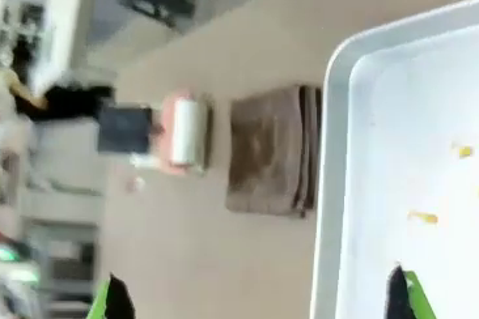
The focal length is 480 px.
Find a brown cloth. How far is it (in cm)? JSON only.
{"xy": [272, 173], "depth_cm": 61.4}
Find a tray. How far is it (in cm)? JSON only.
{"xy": [462, 106], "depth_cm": 40.8}
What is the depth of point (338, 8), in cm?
56.2
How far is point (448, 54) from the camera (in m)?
0.427
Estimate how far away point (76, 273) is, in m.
2.620
